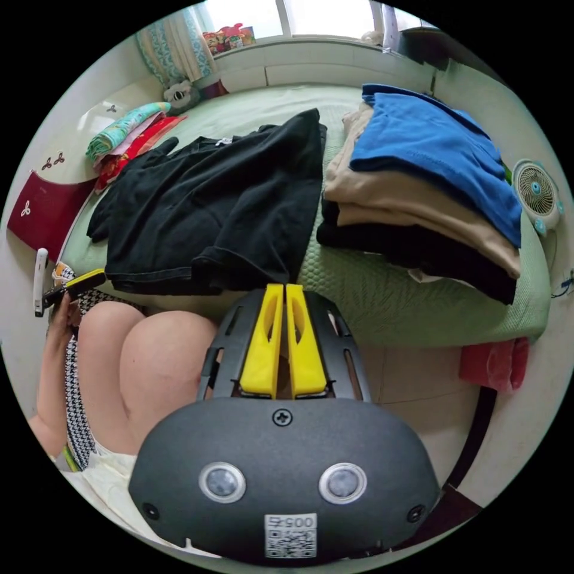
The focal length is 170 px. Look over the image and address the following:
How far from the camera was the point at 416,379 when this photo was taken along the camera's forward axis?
541 millimetres

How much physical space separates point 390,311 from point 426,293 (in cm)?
5.4

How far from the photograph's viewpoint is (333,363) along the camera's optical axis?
0.068 m

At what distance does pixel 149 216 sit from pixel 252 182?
249 mm

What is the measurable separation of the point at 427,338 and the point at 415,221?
0.176 metres

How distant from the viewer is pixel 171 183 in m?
0.279

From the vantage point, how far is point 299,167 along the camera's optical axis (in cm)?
22.8

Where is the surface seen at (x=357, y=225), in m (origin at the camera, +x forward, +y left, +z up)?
(0.158, -0.071, 0.067)

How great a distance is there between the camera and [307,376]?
6.4 centimetres

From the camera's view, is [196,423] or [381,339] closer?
[196,423]

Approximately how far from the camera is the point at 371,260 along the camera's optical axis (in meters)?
0.186

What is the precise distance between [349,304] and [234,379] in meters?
0.173

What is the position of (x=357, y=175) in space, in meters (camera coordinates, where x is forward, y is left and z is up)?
(0.124, -0.063, 0.105)

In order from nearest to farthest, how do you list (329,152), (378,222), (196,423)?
(196,423), (378,222), (329,152)

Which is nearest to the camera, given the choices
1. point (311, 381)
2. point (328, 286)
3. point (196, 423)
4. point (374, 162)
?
point (196, 423)

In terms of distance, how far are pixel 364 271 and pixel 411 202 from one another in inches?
3.80

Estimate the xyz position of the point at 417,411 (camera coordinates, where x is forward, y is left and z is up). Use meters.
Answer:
(0.487, -0.576, -0.541)

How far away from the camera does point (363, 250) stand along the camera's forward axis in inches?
6.63

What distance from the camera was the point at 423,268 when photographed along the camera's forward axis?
0.142 meters

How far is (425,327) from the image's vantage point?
18.3cm

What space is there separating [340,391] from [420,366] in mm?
806

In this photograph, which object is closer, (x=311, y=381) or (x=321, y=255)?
(x=311, y=381)

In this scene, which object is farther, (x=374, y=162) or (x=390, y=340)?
(x=390, y=340)
